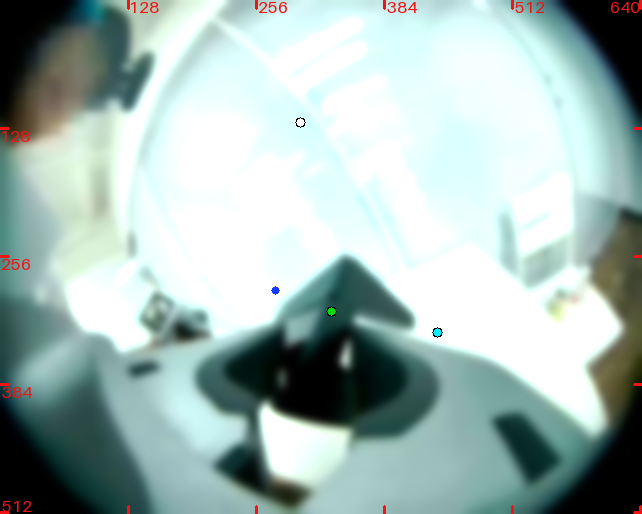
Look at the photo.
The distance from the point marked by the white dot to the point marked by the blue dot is seventy-four centimetres.
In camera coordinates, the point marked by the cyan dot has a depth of twenty-nine centimetres.
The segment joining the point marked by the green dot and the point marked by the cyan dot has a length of thirty-seven centimetres.
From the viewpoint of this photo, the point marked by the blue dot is seventy-six centimetres away.
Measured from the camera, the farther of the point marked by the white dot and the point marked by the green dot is the point marked by the white dot.
